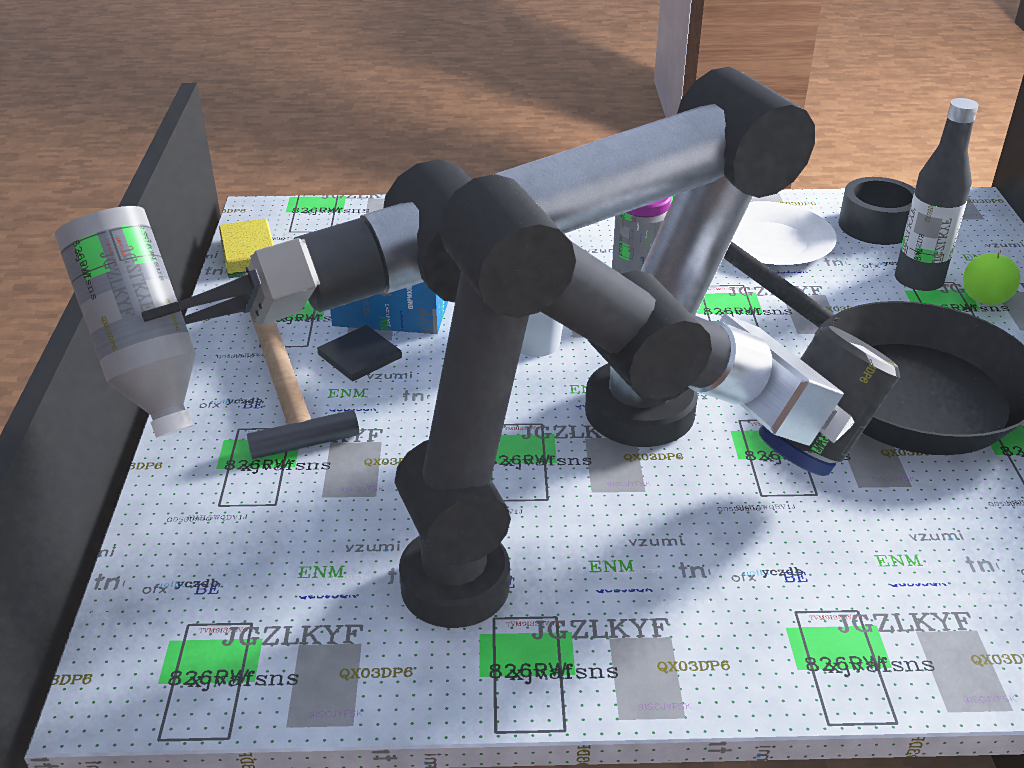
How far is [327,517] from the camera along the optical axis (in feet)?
3.52

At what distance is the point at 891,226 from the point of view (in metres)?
1.46

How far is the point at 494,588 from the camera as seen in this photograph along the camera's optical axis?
95.8 cm

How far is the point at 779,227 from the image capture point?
4.930 ft

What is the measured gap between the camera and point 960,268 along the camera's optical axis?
4.686ft

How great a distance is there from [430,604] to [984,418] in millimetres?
630

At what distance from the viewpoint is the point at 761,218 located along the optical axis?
1517 millimetres

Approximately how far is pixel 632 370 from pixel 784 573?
0.28 m

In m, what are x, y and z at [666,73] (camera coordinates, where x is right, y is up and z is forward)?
(0.460, 0.925, 3.359)

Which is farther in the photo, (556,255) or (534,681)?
(534,681)

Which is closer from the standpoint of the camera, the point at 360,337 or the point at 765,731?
the point at 765,731

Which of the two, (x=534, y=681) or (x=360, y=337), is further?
(x=360, y=337)

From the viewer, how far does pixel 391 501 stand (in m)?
1.09

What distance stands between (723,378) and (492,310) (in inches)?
9.23

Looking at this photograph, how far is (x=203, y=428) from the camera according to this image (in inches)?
46.36

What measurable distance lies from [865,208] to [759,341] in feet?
1.90

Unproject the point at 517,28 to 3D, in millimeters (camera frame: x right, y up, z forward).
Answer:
(19, 1257, 3989)
